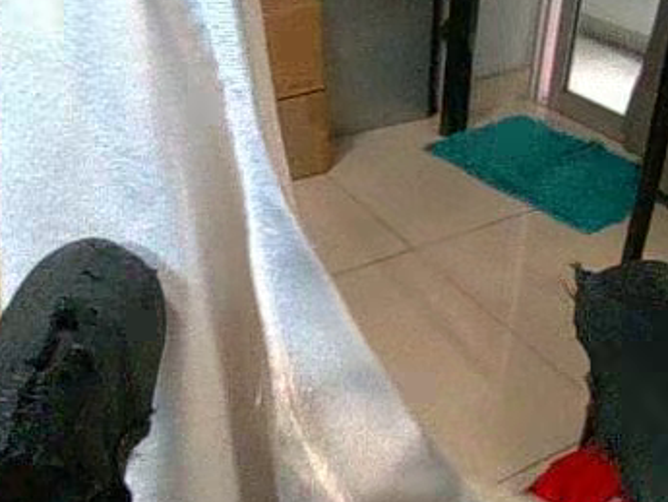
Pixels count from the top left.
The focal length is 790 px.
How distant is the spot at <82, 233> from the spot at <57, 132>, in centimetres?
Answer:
1.5 cm
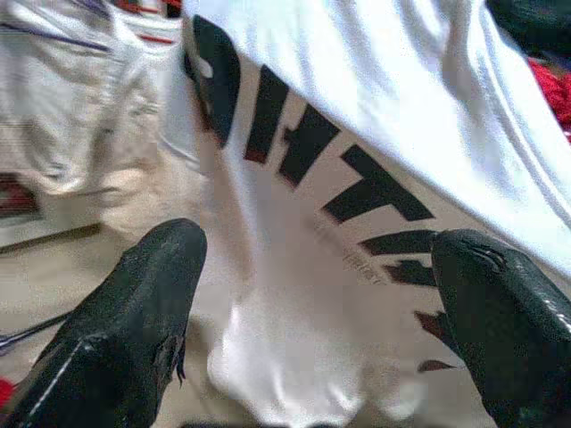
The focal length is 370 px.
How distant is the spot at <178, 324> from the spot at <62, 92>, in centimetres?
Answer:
70.9 cm
